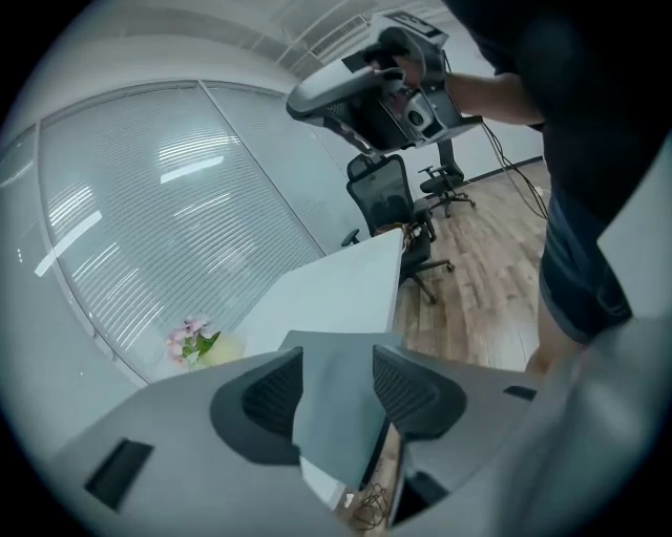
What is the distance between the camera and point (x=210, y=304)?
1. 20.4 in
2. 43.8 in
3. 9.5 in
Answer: 1
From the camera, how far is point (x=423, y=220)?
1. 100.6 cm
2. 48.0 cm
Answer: 1
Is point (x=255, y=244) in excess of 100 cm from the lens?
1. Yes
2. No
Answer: 2
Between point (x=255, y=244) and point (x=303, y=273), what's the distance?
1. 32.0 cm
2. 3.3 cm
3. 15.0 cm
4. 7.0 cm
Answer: 1
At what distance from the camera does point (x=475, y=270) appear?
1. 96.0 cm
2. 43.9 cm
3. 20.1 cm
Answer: 1
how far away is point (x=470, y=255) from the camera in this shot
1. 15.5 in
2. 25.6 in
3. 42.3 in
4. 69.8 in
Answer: 3
